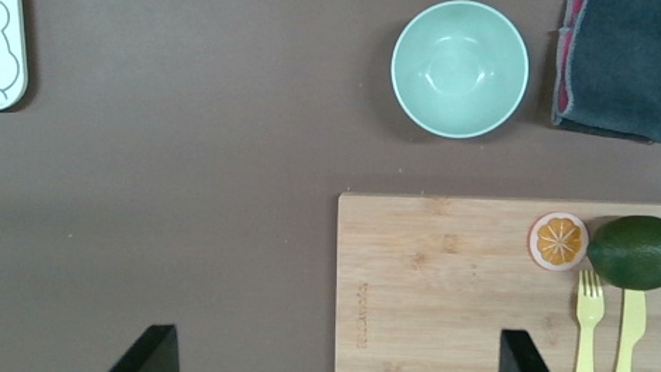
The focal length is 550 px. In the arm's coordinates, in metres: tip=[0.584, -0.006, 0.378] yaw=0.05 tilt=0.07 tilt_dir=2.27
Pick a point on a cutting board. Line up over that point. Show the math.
Cutting board: pixel (440, 274)
Spot straight below the gripper: (382, 180)
Offset right in the image ~ 0.056 m
Offset up in the image ~ -0.091 m
Image right, in the arm's axes = (cos(yaw), sin(yaw)) = (cos(0.05), sin(0.05)) = (0.999, 0.050)
Image up, in the arm's axes = (-sin(yaw), cos(yaw)) = (-0.050, 0.999)
Move = offset right * image right + offset up * image up = 0.056 * (0.999, 0.050) + (-0.091) * (-0.050, 0.999) = (0.060, -0.088) m
Target = tip + move = (0.584, -0.006) + (0.060, -0.088) = (0.644, -0.094) m
Distance to move = sqrt(0.060**2 + (-0.088)**2) = 0.107 m
Lined up to begin with (within 0.02 m)? 0.107 >= 0.02, so no
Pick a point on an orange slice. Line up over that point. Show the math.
Orange slice: pixel (560, 238)
Spot straight below the gripper: (382, 180)
Offset right in the image ~ 0.170 m
Offset up in the image ~ -0.056 m
Image right, in the arm's axes = (cos(yaw), sin(yaw)) = (cos(0.05), sin(0.05)) = (0.999, 0.050)
Image up, in the arm's axes = (-sin(yaw), cos(yaw)) = (-0.050, 0.999)
Move = offset right * image right + offset up * image up = 0.170 * (0.999, 0.050) + (-0.056) * (-0.050, 0.999) = (0.173, -0.047) m
Target = tip + move = (0.584, -0.006) + (0.173, -0.047) = (0.757, -0.053) m
Distance to move = sqrt(0.173**2 + (-0.047)**2) = 0.179 m
Lined up to begin with (within 0.02 m)? 0.179 >= 0.02, so no
